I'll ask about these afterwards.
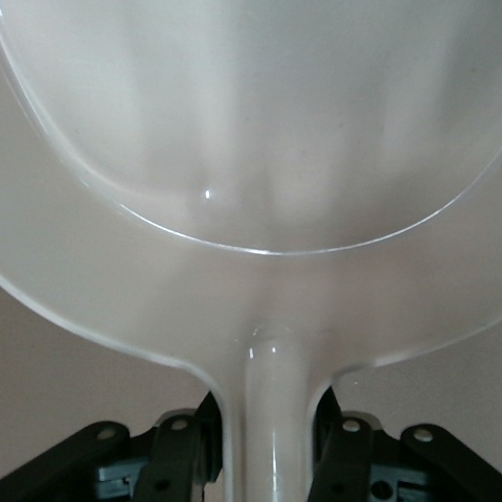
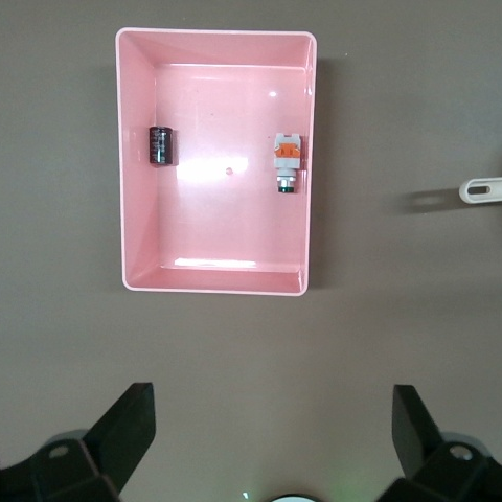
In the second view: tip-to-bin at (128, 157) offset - 0.207 metres left, then 0.156 metres up, then 0.364 metres forward
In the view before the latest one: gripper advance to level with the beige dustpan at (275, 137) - 0.009 metres
